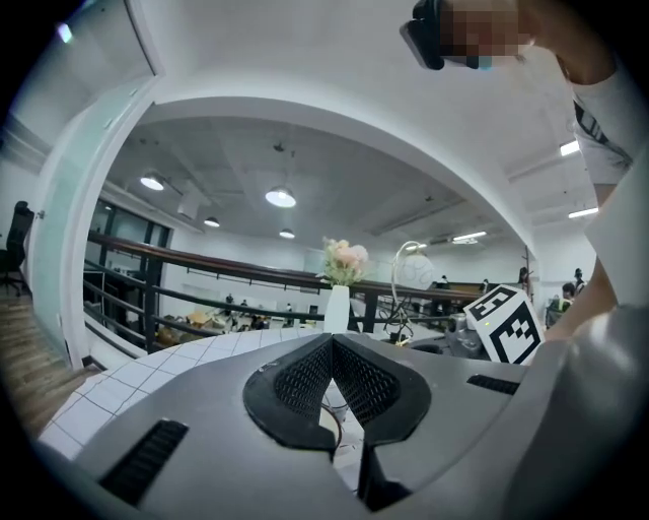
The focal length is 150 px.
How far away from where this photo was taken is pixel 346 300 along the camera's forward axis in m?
0.455

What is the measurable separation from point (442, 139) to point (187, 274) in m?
8.036

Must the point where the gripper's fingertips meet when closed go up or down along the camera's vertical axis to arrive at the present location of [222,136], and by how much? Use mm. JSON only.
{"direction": "up", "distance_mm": 2296}

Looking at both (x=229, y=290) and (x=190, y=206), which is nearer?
(x=190, y=206)

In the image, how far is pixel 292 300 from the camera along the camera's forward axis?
20.673 ft

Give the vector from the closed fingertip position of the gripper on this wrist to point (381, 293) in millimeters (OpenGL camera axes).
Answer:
(319, -158, -802)

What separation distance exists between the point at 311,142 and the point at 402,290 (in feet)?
8.710

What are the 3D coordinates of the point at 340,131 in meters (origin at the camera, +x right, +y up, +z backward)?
(0.090, 1.033, -1.033)

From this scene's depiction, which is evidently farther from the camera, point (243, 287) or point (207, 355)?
point (243, 287)

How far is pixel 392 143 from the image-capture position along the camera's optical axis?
1057 millimetres

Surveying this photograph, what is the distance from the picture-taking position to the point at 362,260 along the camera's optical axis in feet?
1.578

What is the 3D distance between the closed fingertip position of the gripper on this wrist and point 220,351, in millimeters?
378

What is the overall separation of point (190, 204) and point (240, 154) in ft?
6.108

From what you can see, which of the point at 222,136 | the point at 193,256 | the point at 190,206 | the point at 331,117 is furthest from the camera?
the point at 190,206

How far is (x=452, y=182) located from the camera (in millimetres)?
1292

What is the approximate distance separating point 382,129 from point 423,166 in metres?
0.568

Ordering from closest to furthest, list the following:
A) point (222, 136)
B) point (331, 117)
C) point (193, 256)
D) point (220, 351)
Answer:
point (220, 351), point (193, 256), point (331, 117), point (222, 136)

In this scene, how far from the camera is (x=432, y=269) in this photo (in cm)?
47.4

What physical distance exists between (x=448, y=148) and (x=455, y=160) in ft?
0.501

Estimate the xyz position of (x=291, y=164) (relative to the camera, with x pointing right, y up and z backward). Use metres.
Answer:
(-0.769, 1.946, -2.808)

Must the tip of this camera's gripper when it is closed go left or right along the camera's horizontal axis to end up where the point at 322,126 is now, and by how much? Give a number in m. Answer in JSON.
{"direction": "left", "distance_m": 0.057}

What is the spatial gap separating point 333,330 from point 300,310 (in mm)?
7295

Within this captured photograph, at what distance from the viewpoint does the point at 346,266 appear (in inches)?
18.16

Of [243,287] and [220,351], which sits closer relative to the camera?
[220,351]

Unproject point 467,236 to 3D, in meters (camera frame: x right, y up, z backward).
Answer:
(4.679, 0.769, -4.106)

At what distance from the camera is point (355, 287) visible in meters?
0.864

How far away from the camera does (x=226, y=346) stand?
33.0cm
